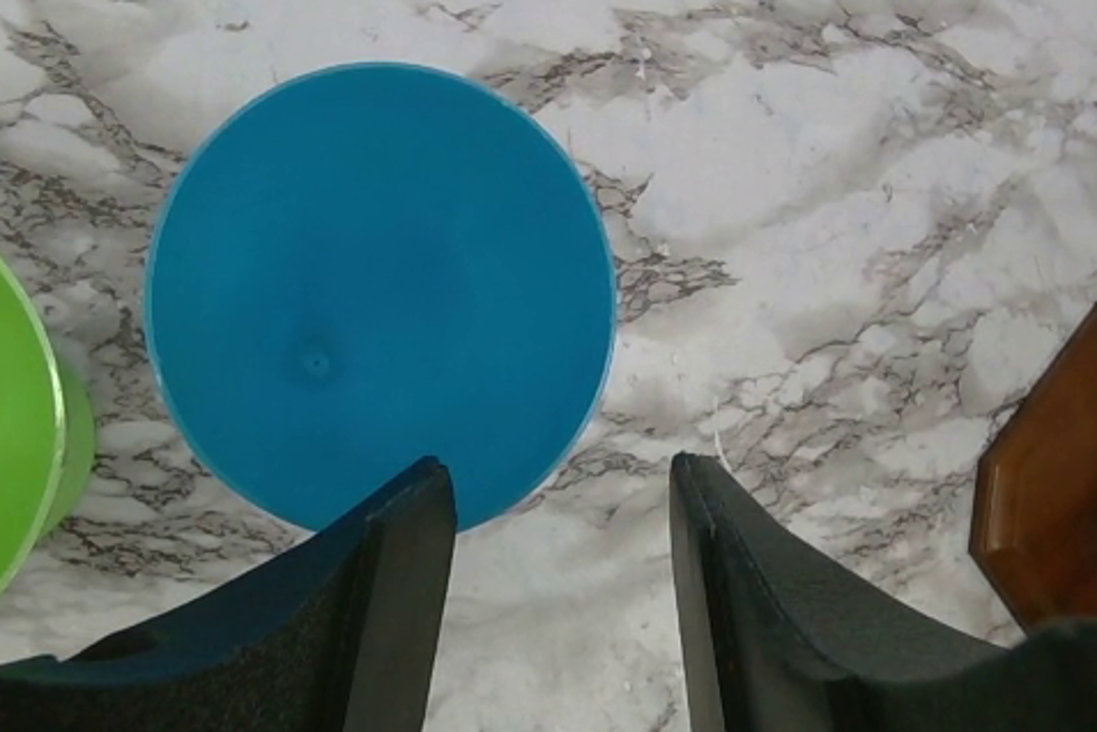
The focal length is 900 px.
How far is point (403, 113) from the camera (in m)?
0.168
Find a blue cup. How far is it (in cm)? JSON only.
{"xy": [382, 281], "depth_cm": 20.3}
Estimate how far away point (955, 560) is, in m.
0.430
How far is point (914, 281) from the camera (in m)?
0.435
